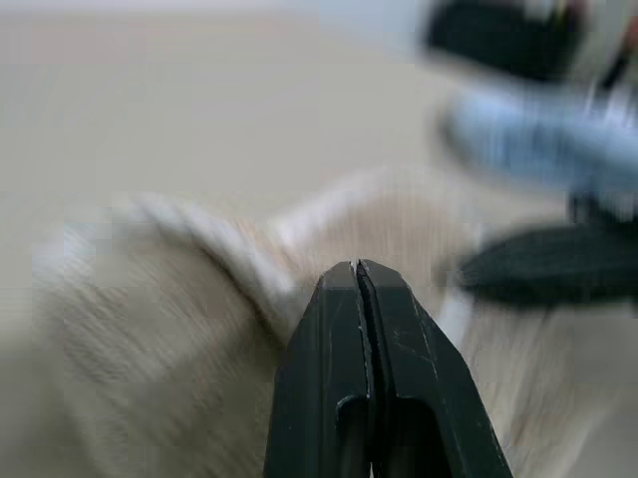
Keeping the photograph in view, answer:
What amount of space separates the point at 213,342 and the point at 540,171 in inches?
11.71

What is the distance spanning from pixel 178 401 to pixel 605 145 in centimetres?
32.8

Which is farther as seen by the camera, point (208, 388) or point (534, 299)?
point (534, 299)

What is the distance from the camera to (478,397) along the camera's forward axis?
61 mm

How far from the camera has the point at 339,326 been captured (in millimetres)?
69

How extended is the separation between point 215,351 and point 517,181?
0.287 metres

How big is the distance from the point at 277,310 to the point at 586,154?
29.5cm

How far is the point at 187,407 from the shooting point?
81 mm

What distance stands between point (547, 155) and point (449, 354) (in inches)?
11.36

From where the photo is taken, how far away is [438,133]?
36.1 cm

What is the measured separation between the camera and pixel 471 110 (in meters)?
0.335

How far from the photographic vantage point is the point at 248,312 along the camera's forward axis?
3.87 inches

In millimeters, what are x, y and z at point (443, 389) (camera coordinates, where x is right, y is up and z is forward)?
(19, -23, 60)

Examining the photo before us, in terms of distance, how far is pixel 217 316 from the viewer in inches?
3.73

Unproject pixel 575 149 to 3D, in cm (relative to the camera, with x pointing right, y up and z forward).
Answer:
(19.0, 6.8, 29.0)

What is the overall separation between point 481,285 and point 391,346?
77 millimetres

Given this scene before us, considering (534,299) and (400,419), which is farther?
(534,299)

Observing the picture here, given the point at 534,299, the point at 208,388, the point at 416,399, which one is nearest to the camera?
the point at 416,399

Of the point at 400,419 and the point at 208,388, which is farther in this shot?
the point at 208,388

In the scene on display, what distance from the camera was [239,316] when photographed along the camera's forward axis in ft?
0.319

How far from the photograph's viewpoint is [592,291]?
125mm

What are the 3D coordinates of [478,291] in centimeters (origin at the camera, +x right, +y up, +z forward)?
(5.3, -1.7, 12.9)

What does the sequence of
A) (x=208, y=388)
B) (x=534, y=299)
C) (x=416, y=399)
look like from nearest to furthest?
(x=416, y=399) < (x=208, y=388) < (x=534, y=299)
